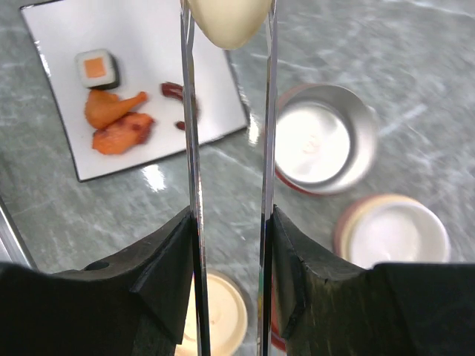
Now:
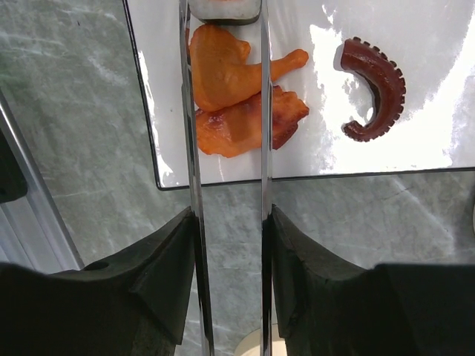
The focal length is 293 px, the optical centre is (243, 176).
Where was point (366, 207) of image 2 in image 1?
[209, 171]
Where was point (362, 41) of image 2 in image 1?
[172, 83]
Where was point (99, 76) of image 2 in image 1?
[40, 130]
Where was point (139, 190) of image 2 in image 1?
[71, 196]
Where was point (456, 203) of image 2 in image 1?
[257, 157]
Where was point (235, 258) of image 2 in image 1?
[140, 228]
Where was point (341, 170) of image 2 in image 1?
[181, 149]
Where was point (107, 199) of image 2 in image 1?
[50, 207]
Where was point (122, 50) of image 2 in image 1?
[52, 113]
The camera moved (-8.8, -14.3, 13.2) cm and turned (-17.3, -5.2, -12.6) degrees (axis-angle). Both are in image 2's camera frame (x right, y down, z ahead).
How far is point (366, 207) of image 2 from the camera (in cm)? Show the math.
Match in image 1: (209, 171)
Lens distortion: small
Without the rotation = (209, 171) rotated by (17.3, 5.2, 12.6) degrees = (247, 75)
Disparity in y = 75 − 207 = -132 px
Pixels from centre = 75 − 176 = -101 px
Depth = (focal length × move down − pixels from centre × move ahead) ÷ disparity = (293 × (-14.3) − (-101) × 13.2) ÷ (-132) = (-4189.9 − (-1333.2)) ÷ (-132) = -2856.7 ÷ (-132) = 21.6 cm
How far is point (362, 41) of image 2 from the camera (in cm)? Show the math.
Match in image 1: (172, 83)
Lens distortion: small
Without the rotation = (172, 83) rotated by (17.3, 5.2, 12.6) degrees = (226, -39)
Disparity in x = 226 − 362 = -136 px
Pixels from centre = 226 − 243 = -17 px
Depth = (focal length × move right − pixels from centre × move ahead) ÷ disparity = (293 × (-8.8) − (-17) × 13.2) ÷ (-136) = (-2578.4 − (-224.4)) ÷ (-136) = -2354 ÷ (-136) = 17.3 cm
